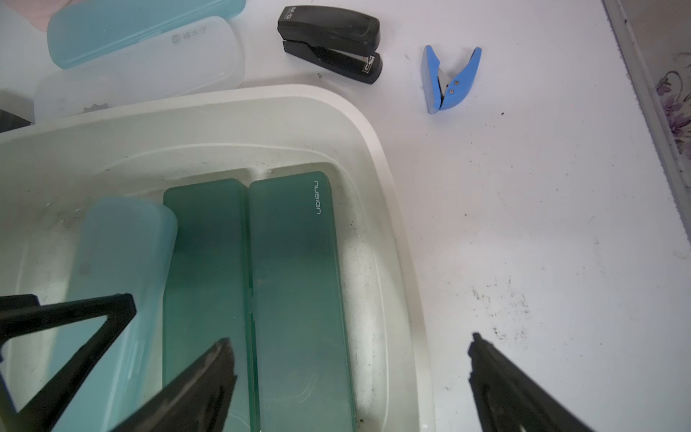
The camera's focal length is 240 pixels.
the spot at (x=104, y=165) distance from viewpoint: 216 mm
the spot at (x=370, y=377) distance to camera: 200 mm
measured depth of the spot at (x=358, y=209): 225 mm
